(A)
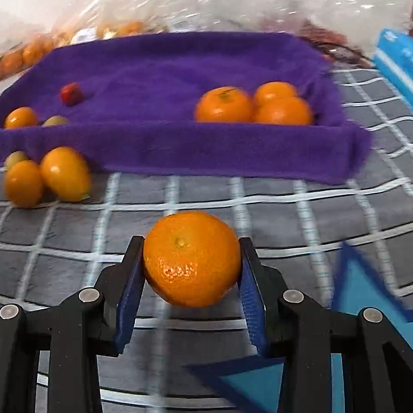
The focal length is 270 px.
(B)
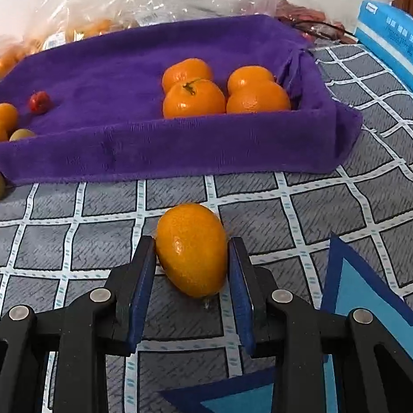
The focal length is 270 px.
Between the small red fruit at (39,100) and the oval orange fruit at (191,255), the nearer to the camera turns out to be the oval orange fruit.
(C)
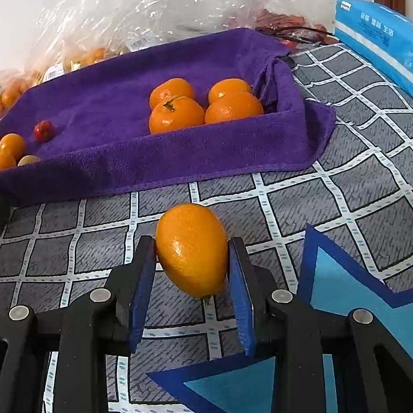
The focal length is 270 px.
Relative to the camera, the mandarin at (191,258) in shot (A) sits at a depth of 95 mm.
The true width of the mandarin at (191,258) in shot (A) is 38 mm.
